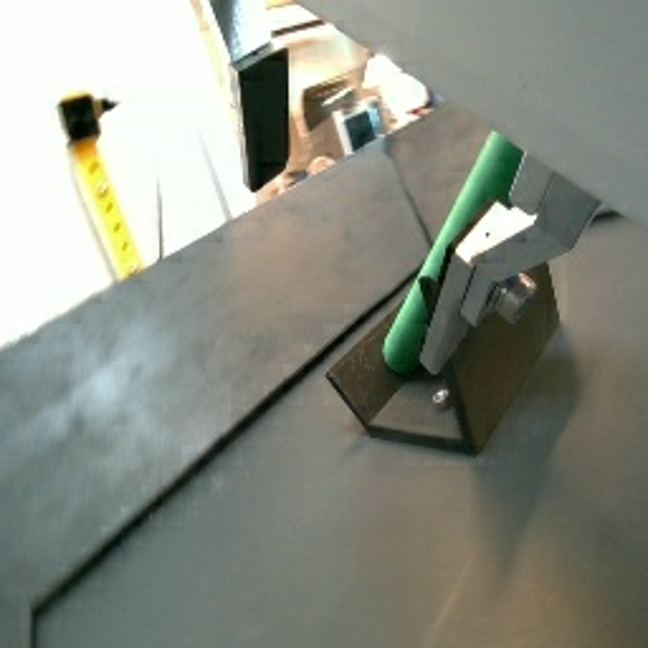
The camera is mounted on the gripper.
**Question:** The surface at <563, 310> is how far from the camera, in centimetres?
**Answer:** 27.7 cm

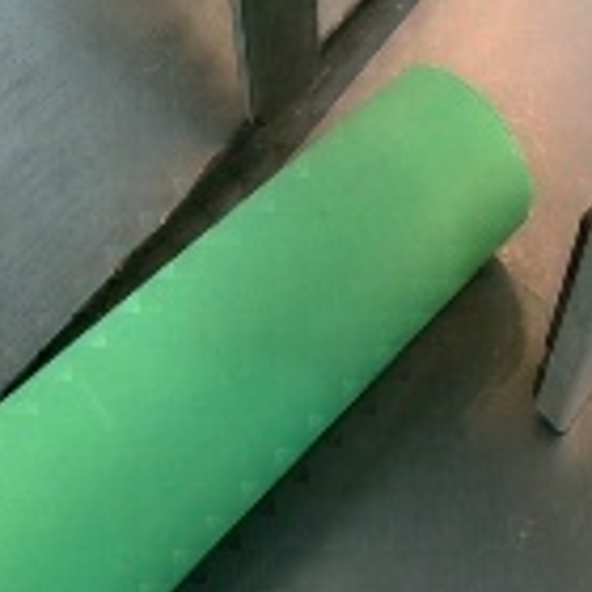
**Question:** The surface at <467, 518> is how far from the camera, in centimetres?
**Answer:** 11.8 cm

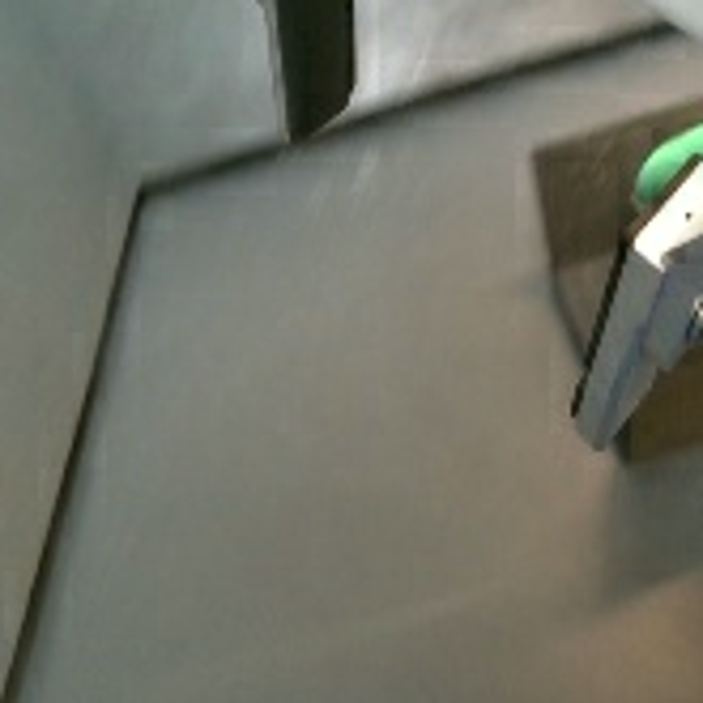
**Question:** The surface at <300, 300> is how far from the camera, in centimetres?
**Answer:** 31.6 cm

